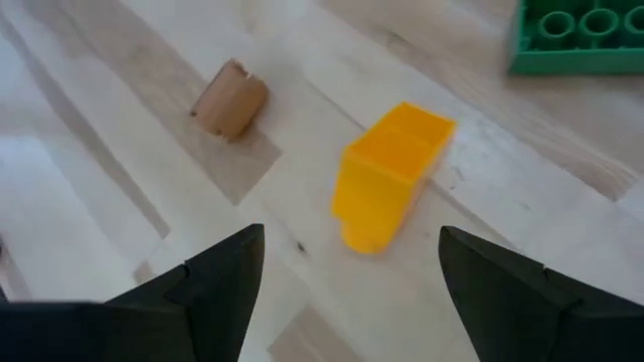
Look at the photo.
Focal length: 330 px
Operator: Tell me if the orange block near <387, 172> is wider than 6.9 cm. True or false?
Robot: false
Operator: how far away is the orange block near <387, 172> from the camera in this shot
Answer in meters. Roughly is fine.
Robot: 0.14 m
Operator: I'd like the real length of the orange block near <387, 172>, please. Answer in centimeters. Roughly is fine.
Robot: 8 cm
